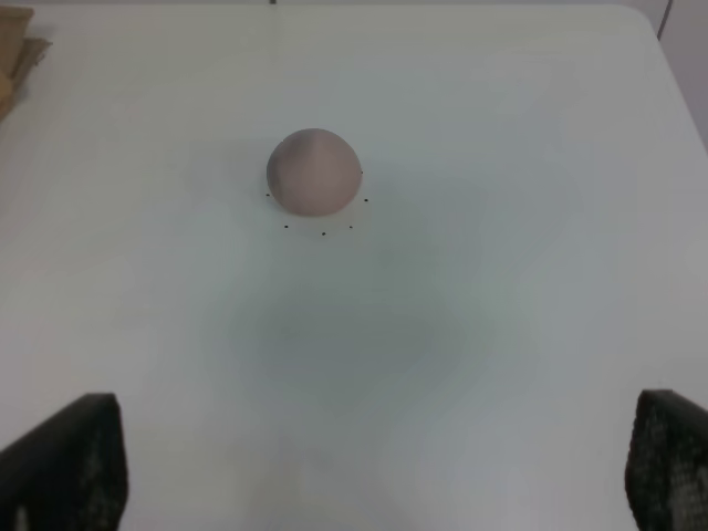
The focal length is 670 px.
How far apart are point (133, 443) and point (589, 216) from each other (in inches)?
13.99

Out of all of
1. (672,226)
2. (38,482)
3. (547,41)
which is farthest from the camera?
(547,41)

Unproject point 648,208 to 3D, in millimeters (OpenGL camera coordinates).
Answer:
(223, 44, -518)

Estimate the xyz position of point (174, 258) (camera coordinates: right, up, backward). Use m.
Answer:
(-0.128, 0.006, -0.475)

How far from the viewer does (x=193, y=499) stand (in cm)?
36.9

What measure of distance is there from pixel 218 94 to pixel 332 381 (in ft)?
0.992

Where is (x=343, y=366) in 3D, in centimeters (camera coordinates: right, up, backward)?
(-0.8, -6.3, -42.4)

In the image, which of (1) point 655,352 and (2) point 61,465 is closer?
(2) point 61,465

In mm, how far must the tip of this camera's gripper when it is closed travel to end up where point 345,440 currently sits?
282

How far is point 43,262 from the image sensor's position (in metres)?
0.469

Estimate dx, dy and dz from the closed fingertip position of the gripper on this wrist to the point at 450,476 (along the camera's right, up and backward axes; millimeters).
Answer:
(51, -88, -261)

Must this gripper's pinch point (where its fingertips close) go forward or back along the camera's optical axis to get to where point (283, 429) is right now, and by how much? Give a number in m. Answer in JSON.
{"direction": "forward", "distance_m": 0.276}

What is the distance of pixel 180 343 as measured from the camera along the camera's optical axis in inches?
16.96

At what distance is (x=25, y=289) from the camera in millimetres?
455

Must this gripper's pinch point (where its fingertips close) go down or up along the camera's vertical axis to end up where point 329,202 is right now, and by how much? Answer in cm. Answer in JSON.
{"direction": "up", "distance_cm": 7.6}

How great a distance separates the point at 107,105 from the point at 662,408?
0.554m

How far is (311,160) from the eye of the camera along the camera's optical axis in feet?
1.547

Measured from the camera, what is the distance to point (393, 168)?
1.769 feet

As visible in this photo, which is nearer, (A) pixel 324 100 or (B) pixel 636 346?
(B) pixel 636 346

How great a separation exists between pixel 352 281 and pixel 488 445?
143 mm

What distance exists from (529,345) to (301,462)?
0.164 meters

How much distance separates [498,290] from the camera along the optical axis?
465mm

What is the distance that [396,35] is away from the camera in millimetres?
658

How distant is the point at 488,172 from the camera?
540mm

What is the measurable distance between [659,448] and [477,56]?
0.571 meters

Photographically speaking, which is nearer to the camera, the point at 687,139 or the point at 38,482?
the point at 38,482

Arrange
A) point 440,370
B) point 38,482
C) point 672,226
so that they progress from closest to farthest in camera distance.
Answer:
point 38,482, point 440,370, point 672,226
